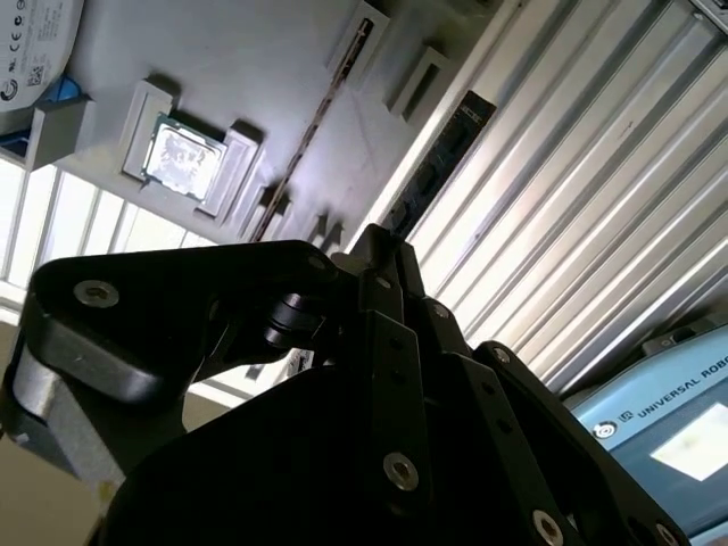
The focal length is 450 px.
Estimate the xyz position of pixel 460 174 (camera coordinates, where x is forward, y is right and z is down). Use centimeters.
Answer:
(26.4, 5.7, -5.7)

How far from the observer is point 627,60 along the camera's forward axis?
0.767ft

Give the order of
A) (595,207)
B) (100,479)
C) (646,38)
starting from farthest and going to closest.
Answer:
(595,207) > (646,38) > (100,479)

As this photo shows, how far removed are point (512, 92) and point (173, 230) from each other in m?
0.21

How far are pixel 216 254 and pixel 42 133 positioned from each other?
6.91 inches

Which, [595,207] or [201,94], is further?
[595,207]

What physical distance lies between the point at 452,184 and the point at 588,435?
191 mm

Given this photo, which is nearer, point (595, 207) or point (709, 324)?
point (595, 207)

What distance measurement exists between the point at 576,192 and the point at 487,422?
0.23 metres

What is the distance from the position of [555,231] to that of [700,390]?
0.505ft

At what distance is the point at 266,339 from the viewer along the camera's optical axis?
0.337 ft

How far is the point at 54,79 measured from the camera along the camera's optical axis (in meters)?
0.21

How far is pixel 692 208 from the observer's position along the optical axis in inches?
10.86

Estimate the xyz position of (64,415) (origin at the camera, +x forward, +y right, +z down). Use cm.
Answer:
(6.9, -4.6, 2.2)

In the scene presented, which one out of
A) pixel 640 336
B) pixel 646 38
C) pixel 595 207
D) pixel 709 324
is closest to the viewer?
pixel 646 38

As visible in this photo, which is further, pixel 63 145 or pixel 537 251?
pixel 537 251

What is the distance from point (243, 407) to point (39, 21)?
0.21 metres

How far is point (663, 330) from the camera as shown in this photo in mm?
323

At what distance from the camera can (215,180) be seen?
247 millimetres

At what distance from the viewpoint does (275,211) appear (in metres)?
0.25

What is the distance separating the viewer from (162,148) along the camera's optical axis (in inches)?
9.30

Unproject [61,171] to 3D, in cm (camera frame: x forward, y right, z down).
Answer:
(25.9, -17.5, -5.9)

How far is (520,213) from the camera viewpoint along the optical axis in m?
0.28
